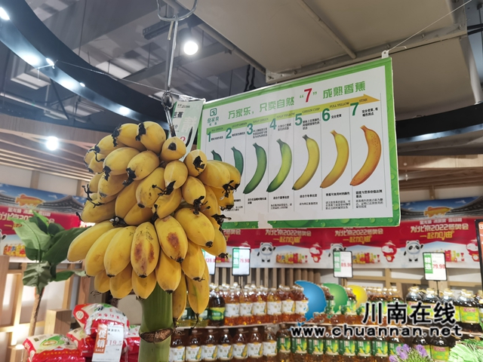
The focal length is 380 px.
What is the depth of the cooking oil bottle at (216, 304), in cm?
321.0
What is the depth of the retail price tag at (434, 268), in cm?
322.0
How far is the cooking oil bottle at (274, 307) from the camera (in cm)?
337.0
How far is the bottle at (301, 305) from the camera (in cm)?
363.1
